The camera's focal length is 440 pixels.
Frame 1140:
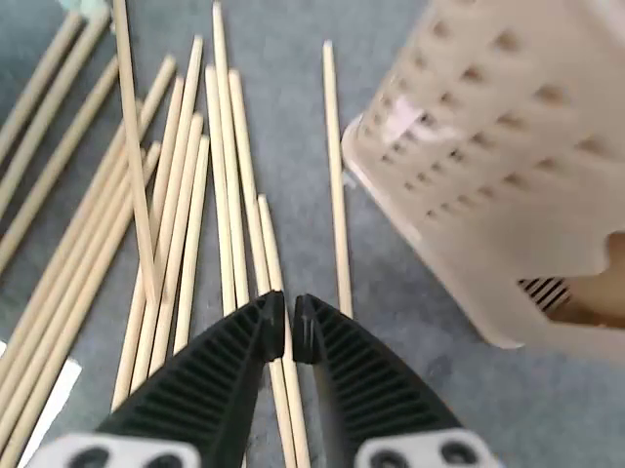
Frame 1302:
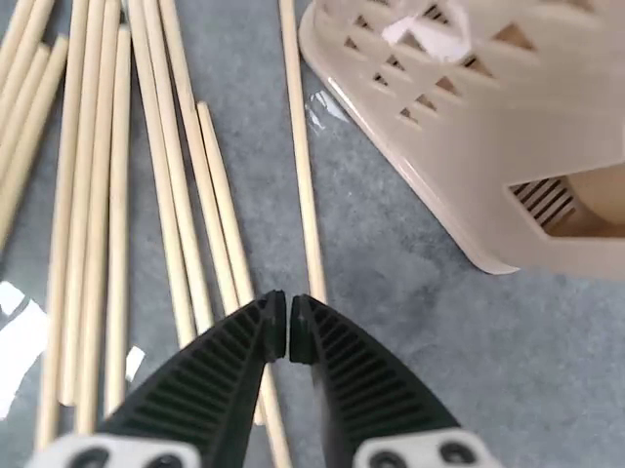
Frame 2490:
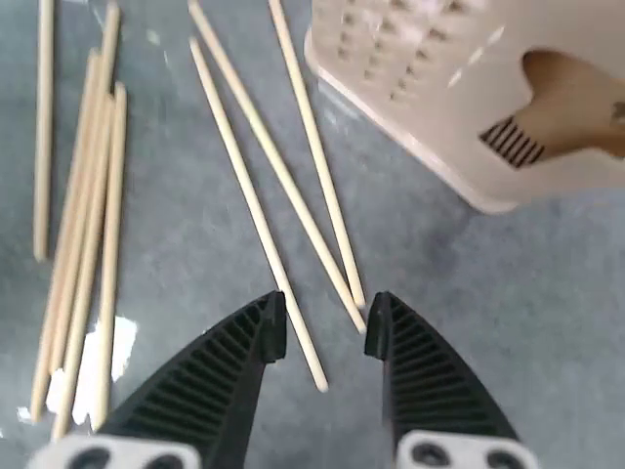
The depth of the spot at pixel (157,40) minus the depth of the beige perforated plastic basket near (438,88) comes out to 6.4 centimetres.
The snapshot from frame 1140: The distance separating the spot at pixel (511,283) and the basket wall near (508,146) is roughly 6.8 centimetres.
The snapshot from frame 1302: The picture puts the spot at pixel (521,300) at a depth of 20.1 centimetres.
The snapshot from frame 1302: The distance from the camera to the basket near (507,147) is 12.2 centimetres.
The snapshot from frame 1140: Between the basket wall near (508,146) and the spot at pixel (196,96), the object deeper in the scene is the spot at pixel (196,96).
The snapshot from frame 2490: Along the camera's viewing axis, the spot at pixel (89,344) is 22.2 centimetres out.
